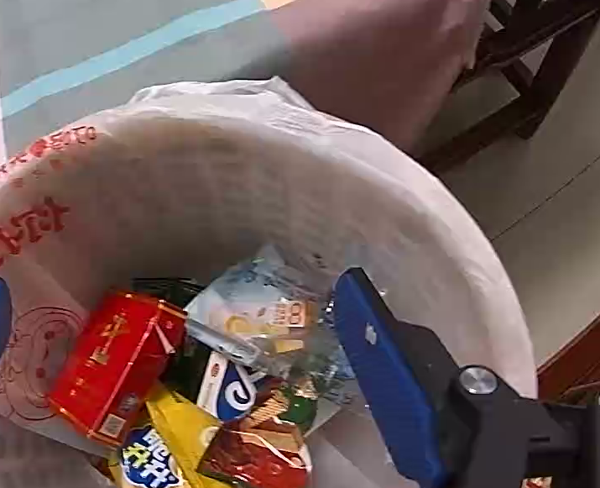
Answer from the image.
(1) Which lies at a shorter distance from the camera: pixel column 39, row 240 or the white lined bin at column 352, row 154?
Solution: white lined bin at column 352, row 154
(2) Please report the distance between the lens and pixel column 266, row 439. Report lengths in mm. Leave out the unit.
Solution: 247
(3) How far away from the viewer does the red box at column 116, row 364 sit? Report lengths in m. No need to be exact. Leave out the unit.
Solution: 0.27
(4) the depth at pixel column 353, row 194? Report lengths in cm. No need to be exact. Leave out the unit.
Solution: 23
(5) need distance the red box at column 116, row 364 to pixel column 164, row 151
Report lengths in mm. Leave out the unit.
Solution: 123
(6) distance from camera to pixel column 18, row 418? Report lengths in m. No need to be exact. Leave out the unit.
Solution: 0.26
